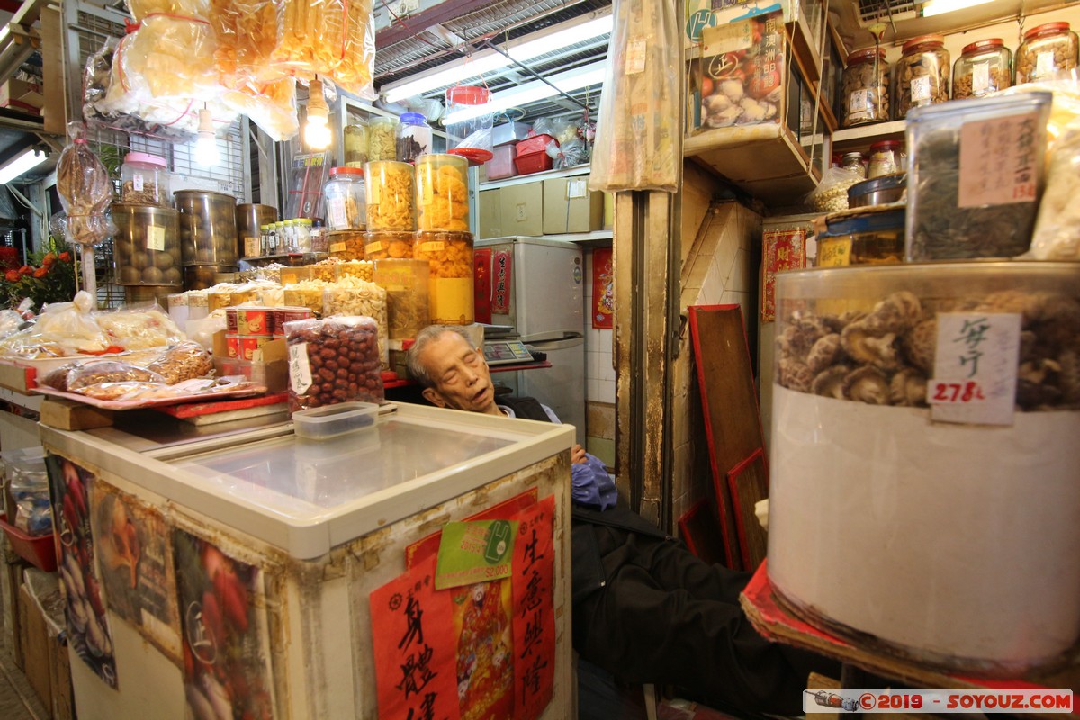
1. Which has more distance from the camera: the jar of dried scallops @ column 448, row 274 or the fluorescent light tube @ column 499, row 60? Answer in a sentence.
That would be the fluorescent light tube.
2. Of the two, the clear plastic bag of food @ column 83, row 190 and the spot at column 961, row 141, which one is farther back? Answer in a sentence.
That's the clear plastic bag of food @ column 83, row 190.
3. What's the camera's distance to the spot at column 830, row 513? Measure in metres. A rough figure will do. Answer in a sentence.
The depth is 0.63 metres.
4. Let me know the depth of the spot at column 1057, row 490. Measure in metres. A rough figure will do. Tell me briefly.
About 0.58 metres from the camera.
5. I'd like to know the distance between the clear plastic bag of food @ column 83, row 190 and the fluorescent light tube @ column 499, row 60. Measure in metres. A rough figure will do. Tell me briefly.
~1.36 metres
6. How far from the camera would you say the spot at column 813, row 349 is? Measure in metres. A rough figure will do. Answer in a sentence.
I'd say 0.63 metres.
7. Not the pixel distance, the real one: how far is the spot at column 961, row 141 from the spot at column 1057, row 490? Measure in metres. A rough figure will do. Tell me briefly.
roughly 0.33 metres
